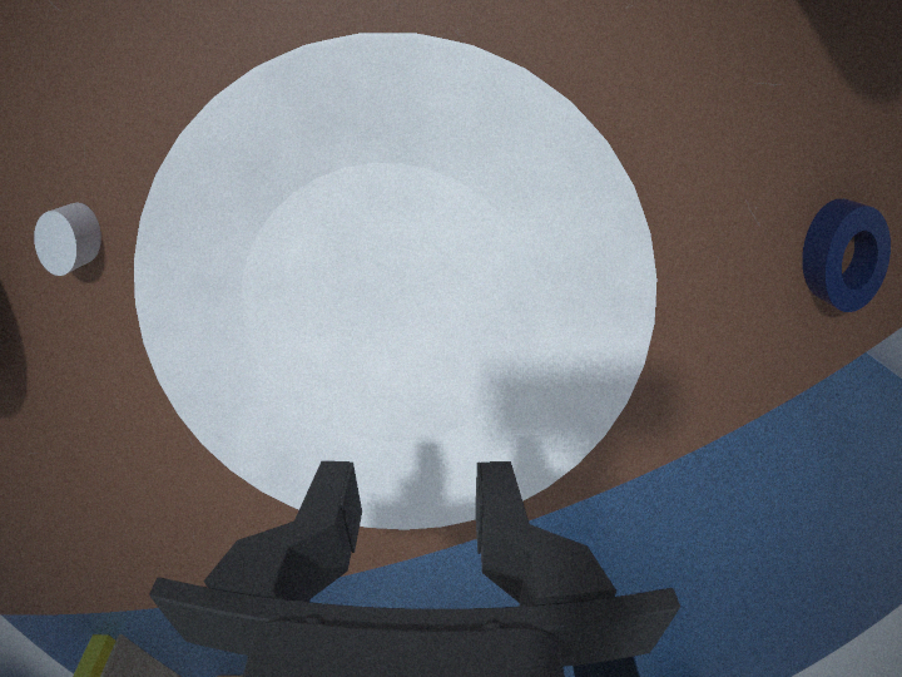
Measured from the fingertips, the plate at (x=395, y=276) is 9.3 cm away.
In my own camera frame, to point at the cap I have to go up.
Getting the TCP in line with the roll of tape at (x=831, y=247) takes 19.2 cm to the right and 5.8 cm up.
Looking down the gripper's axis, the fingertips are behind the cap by 6.8 cm.
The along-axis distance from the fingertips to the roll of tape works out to 7.4 cm.
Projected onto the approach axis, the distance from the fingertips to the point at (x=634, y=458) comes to 9.0 cm.
